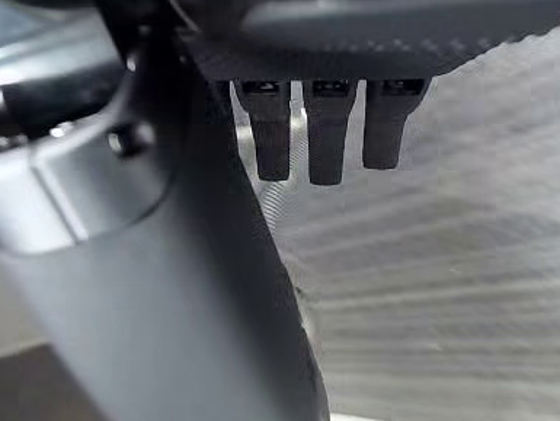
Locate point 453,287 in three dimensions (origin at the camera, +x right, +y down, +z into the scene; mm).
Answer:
(280, 125, 696)

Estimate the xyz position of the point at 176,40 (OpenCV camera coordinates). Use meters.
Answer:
(-0.013, -0.022, 0.057)

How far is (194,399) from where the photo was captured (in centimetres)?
6.5

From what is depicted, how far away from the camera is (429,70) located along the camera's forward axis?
0.259 feet

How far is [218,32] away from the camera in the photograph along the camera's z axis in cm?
6.1

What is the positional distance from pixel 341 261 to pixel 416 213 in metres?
0.19

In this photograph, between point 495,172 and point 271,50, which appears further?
point 495,172

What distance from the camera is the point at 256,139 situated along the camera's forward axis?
0.451ft

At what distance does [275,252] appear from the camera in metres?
0.07

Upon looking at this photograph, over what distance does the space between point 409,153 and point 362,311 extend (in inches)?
12.45

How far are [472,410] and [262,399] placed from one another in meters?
0.79

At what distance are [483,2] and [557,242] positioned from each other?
2.082 feet

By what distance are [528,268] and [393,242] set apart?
8.46 inches

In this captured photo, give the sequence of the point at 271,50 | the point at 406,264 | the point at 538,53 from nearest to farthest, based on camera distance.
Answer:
the point at 271,50
the point at 538,53
the point at 406,264

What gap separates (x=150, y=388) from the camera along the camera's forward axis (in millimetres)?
62

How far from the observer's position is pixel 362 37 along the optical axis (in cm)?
6.1

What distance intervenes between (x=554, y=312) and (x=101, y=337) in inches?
27.18

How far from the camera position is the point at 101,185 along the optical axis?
0.05m

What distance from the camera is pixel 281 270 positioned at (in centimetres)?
7.3

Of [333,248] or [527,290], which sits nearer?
[527,290]

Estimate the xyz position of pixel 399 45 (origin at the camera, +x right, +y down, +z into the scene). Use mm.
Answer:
(18, -25, 65)

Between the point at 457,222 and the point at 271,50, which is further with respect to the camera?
the point at 457,222

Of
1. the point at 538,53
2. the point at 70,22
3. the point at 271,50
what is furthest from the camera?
the point at 538,53
